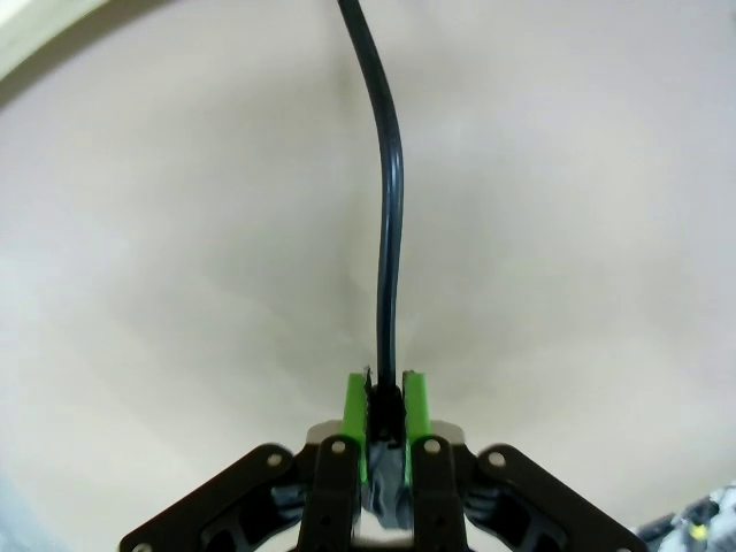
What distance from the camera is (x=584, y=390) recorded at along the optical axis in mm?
192

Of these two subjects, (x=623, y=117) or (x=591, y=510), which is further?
(x=623, y=117)

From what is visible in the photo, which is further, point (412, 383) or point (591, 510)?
point (412, 383)

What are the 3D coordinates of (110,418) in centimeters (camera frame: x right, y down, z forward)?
(-15.6, 8.0, 21.1)

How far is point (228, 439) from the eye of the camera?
0.690ft

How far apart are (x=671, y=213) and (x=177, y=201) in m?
0.218

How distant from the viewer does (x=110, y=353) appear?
19.1 centimetres

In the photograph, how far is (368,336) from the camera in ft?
0.595

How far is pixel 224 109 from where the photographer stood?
0.144 metres

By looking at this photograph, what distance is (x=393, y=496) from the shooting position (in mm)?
132

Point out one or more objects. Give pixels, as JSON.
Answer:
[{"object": "cable", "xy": [391, 220]}]

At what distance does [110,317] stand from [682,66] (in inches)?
11.65

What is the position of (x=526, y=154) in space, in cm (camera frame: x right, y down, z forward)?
(6.1, -5.1, 14.8)

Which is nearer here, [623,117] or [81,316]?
[623,117]

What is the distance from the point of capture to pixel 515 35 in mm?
130

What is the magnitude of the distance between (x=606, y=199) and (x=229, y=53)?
0.533 ft

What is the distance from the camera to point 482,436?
20.4cm

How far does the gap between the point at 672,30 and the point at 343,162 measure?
15.9 cm
